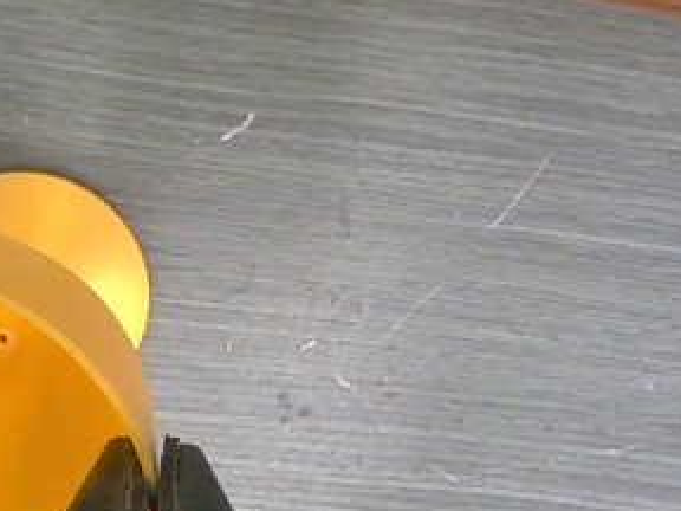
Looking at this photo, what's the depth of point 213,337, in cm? 29.6 centimetres
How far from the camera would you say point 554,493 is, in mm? 335 millimetres
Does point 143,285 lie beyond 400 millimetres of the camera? no
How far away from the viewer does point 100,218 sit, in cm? 27.6 centimetres
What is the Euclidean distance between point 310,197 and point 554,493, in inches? 5.4 inches
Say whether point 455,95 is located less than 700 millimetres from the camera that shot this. yes
